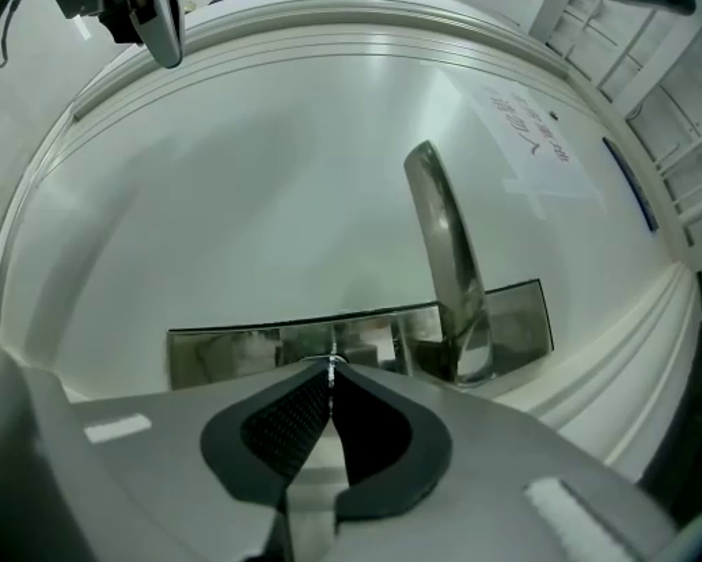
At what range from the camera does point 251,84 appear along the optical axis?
0.208 meters

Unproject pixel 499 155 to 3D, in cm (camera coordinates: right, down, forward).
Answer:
(18.5, -14.9, 19.4)

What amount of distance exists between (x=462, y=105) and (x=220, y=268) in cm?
36.8

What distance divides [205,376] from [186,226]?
0.135 metres

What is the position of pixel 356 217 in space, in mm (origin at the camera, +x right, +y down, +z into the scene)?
(5, -53, 165)

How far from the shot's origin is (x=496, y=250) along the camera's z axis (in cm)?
16.6

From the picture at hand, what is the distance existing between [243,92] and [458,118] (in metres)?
0.306

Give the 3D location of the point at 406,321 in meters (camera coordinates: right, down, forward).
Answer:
(0.040, 0.029, 0.144)

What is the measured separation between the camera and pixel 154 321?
136mm

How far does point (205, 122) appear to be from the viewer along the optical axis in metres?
0.187

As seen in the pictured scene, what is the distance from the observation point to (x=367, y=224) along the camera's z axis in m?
0.164

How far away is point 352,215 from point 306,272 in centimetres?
6.1

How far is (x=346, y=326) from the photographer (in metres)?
0.144

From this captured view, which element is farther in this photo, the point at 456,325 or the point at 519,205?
the point at 519,205

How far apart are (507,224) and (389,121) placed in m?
0.172

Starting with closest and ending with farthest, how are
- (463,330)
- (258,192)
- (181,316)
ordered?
(463,330) → (181,316) → (258,192)

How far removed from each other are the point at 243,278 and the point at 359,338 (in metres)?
0.099

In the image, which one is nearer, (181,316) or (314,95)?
(181,316)

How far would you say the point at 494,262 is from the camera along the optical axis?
163 mm

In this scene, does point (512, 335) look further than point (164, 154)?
No

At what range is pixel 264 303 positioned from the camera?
0.147m

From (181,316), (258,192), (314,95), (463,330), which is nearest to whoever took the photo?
(463,330)

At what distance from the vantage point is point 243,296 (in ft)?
0.481
